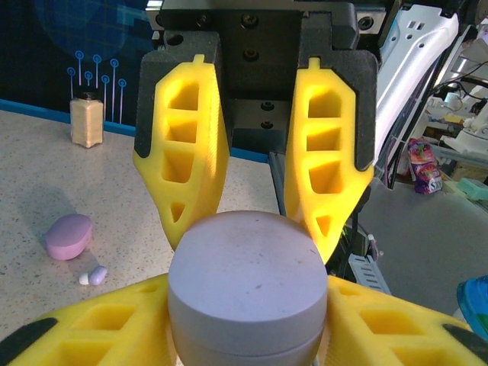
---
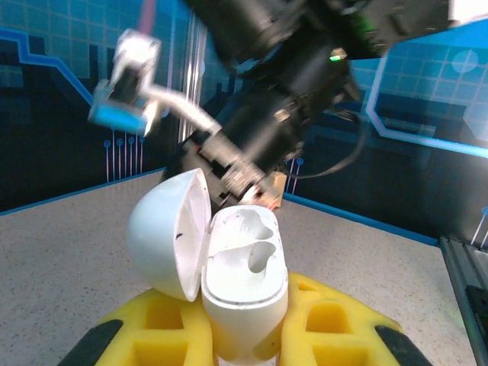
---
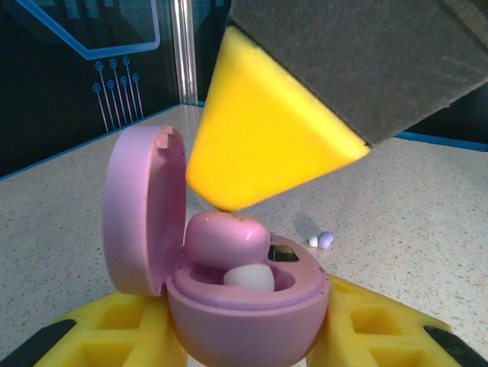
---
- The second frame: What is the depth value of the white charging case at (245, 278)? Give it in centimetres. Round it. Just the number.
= 7
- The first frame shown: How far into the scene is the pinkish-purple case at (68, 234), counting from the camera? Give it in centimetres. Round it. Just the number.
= 33
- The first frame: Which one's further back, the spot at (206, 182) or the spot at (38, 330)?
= spot at (206, 182)
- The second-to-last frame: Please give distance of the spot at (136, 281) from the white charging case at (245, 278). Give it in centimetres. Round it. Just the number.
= 37
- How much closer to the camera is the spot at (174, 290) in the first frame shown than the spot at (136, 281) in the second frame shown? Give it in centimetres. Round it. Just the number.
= 33
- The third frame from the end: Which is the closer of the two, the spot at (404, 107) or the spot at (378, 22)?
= spot at (378, 22)
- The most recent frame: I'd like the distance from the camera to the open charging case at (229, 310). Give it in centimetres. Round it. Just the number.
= 6
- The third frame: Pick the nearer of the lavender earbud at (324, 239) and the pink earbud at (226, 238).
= pink earbud
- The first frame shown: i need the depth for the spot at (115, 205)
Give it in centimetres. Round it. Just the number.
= 43
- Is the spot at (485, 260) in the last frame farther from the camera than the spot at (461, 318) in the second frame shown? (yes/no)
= no
